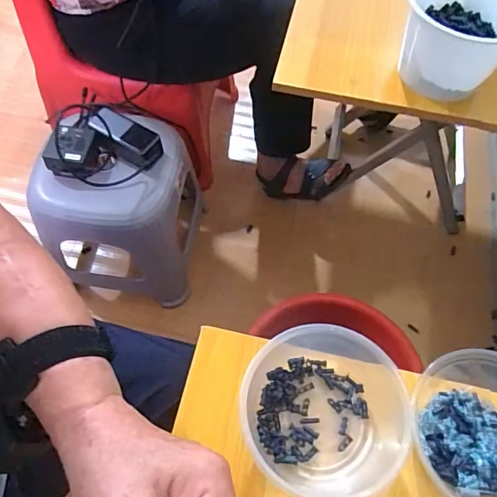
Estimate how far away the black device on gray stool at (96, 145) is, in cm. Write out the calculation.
Edge pixels: (42, 154), (163, 154)
Actual span across the line of sight: about 21.8 cm
Span in the image = 163 - 42 = 121 px
Focal length: about 450 px
Distance = focal length * actual span / span in the image = 450 * 21.8 / 121 = 81.1 cm
